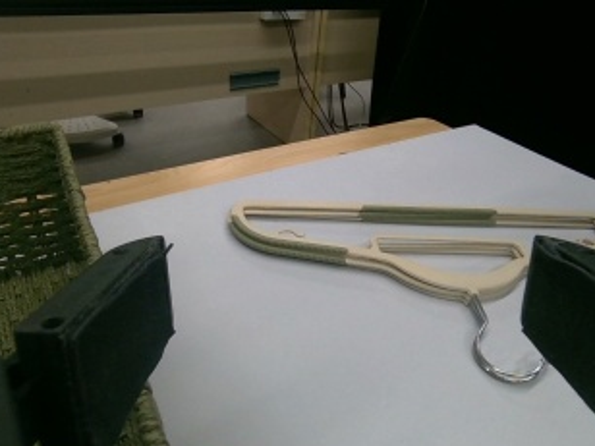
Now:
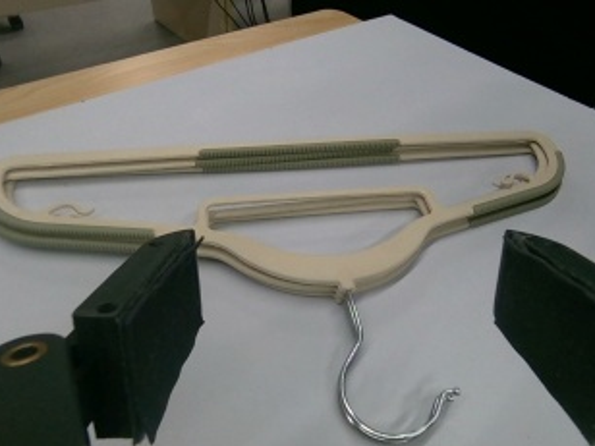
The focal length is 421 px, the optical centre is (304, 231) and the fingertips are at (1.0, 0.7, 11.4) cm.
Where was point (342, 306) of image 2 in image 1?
[469, 307]
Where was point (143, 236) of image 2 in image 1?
[341, 251]
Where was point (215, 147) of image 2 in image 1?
[372, 204]
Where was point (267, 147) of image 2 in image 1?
[406, 207]
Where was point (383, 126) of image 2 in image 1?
[481, 201]
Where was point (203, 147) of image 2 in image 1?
[365, 204]
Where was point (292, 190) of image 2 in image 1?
[425, 236]
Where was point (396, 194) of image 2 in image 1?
[498, 243]
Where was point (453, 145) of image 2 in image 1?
[535, 217]
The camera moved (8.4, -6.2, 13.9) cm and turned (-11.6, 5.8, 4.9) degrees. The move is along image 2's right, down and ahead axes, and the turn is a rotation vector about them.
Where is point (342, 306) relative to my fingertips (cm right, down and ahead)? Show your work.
In image 1: (469, 307)
Lens distortion: small
Without the rotation = (469, 307) rotated by (11.6, -5.8, -4.9) degrees = (422, 208)
Parallax in y = 208 - 306 = -98 px
Pixels from centre = 208 - 231 = -23 px
Depth = (focal length * move down - pixels from centre * move ahead) / parallax = (421 * (-6.2) - (-23) * 13.9) / (-98) = (-2610.2 - (-319.7)) / (-98) = -2290.5 / (-98) = 23.4 cm
Right of the camera = (x - centre x) * depth / focal length = (342 - 304) * 23.4 / 421 = 2.1 cm
Down from the camera = (y - centre y) * depth / focal length = (306 - 231) * 23.4 / 421 = 4.2 cm
From the fingertips = (right, down, depth) - fingertips = (2.1, 4.2, 23.4) - (1.0, 0.7, 11.4) = (1.1, 3.5, 12.0) cm
Between the fingers? no
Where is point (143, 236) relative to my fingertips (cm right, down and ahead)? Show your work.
In image 1: (341, 251)
Lens distortion: small
Without the rotation = (341, 251) rotated by (11.6, -5.8, -4.9) degrees = (296, 164)
Parallax in x = 296 - 143 = 153 px
Pixels from centre = 296 - 304 = -8 px
Depth = (focal length * move right - pixels from centre * move ahead) / parallax = (421 * 8.4 - (-8) * 13.9) / 153 = (3536.4 - (-111.2)) / 153 = 3647.6 / 153 = 23.8 cm
Right of the camera = (x - centre x) * depth / focal length = (143 - 304) * 23.8 / 421 = -9.1 cm
Down from the camera = (y - centre y) * depth / focal length = (236 - 231) * 23.8 / 421 = 0.3 cm
From the fingertips = (right, down, depth) - fingertips = (-9.1, 0.3, 23.8) - (1.0, 0.7, 11.4) = (-10.1, -0.4, 12.4) cm
Between the fingers? no
